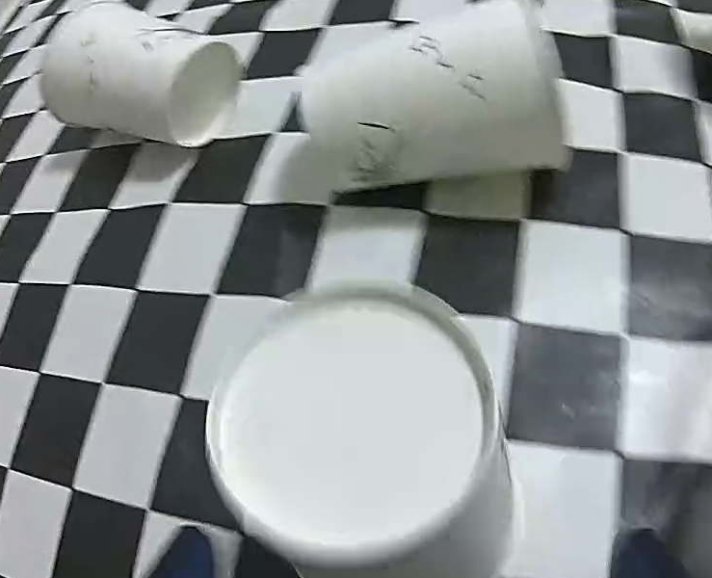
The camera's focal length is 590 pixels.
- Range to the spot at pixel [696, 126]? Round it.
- 23 cm from the camera.
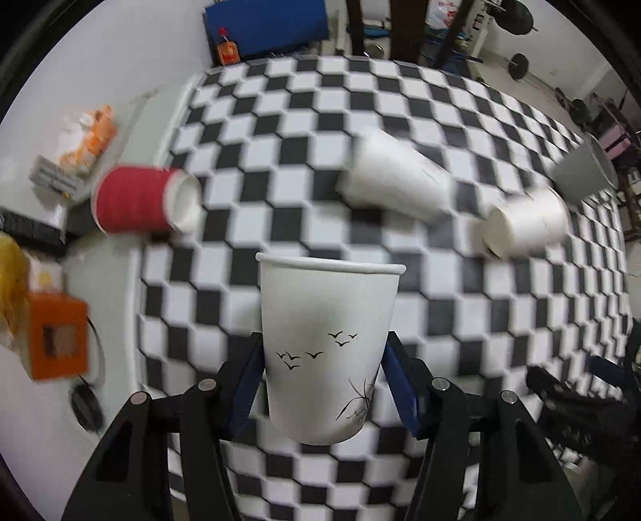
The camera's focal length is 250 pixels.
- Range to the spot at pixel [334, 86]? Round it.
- 28 cm from the camera.
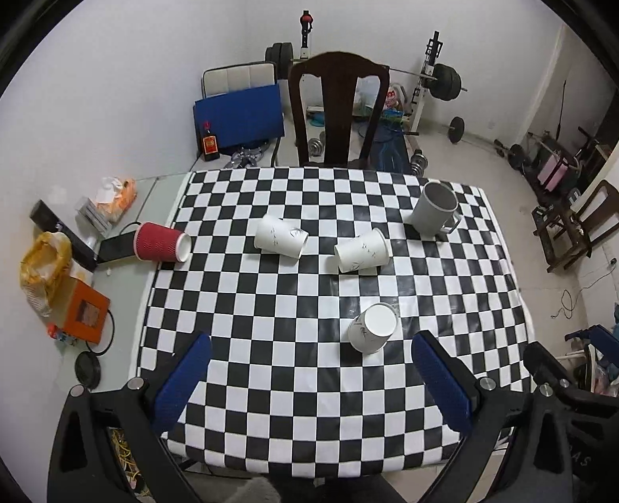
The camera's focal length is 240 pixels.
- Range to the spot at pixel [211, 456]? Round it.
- 29 cm from the camera.
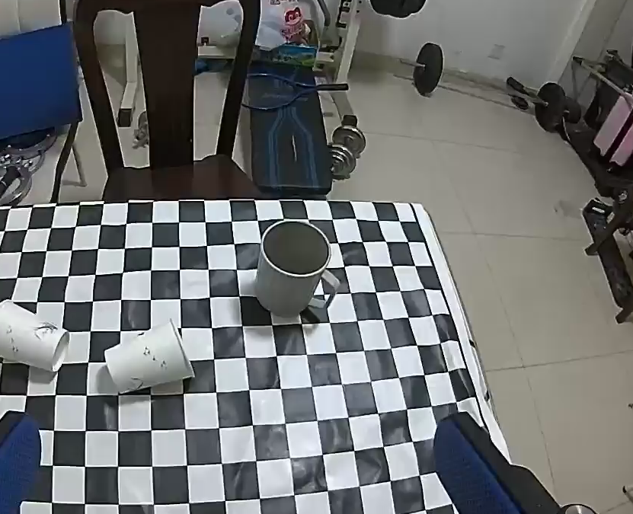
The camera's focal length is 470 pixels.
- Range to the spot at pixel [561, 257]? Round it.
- 198 cm from the camera.
